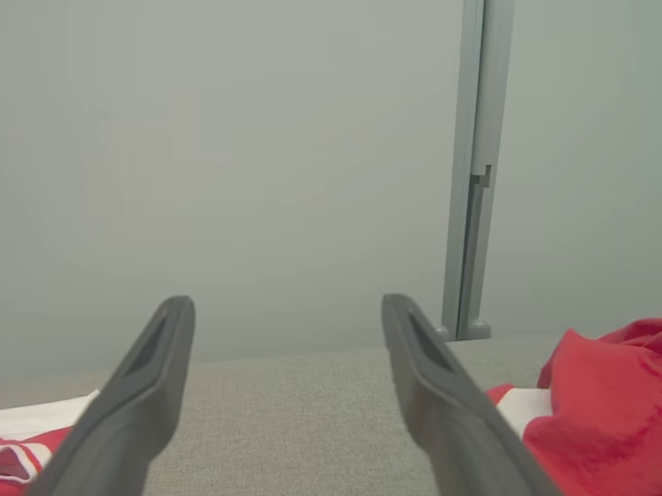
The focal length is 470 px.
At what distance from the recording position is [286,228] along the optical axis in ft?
2.306

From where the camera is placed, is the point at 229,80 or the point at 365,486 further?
the point at 229,80

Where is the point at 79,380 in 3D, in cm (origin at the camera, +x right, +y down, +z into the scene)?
(-24.5, 13.1, 45.0)

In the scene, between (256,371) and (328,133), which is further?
(328,133)

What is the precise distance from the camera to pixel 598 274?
0.834 meters

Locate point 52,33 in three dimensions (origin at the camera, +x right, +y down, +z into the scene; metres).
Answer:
(-0.344, -0.267, 0.560)

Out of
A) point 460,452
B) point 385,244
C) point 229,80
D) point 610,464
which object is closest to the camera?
point 460,452

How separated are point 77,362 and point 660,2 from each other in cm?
100.1

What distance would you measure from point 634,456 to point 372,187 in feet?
1.680

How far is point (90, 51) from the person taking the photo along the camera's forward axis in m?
0.577

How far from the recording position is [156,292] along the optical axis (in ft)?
2.269

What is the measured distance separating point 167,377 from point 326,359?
0.404 metres

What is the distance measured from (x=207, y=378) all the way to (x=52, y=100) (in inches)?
16.58

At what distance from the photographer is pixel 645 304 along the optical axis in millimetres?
871

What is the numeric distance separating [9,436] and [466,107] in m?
0.659

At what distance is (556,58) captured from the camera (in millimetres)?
694

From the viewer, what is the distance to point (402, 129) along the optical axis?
0.691 metres

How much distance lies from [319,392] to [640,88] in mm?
673

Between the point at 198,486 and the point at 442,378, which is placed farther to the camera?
the point at 198,486

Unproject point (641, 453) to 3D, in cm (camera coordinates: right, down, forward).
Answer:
(15.1, 10.1, 24.1)

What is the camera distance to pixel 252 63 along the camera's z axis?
0.622 m

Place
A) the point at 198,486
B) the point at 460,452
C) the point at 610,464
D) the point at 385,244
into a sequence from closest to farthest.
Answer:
the point at 460,452
the point at 610,464
the point at 198,486
the point at 385,244

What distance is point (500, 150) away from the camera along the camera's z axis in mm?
731
